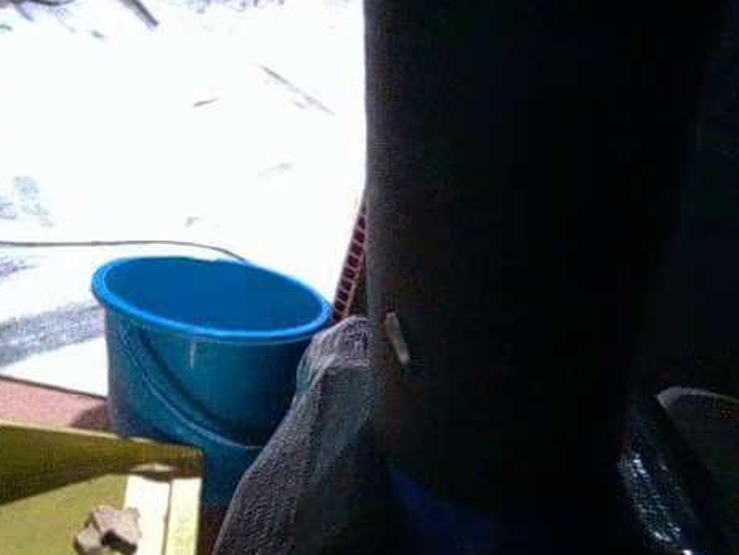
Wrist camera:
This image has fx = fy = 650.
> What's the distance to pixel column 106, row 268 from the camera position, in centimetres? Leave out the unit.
79.9
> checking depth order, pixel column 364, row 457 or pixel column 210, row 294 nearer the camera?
pixel column 364, row 457
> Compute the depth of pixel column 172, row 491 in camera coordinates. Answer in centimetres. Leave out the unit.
75.6
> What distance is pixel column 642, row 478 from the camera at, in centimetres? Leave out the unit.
5.9
